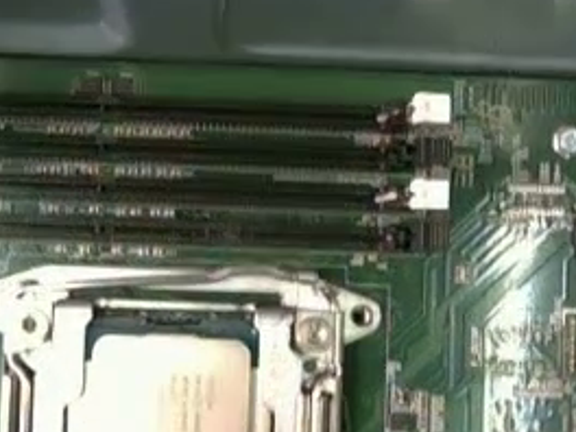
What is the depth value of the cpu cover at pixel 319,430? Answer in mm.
209 mm
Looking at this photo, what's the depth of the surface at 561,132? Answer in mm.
229 mm
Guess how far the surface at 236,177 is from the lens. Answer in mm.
218 mm
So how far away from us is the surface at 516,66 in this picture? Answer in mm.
225 mm
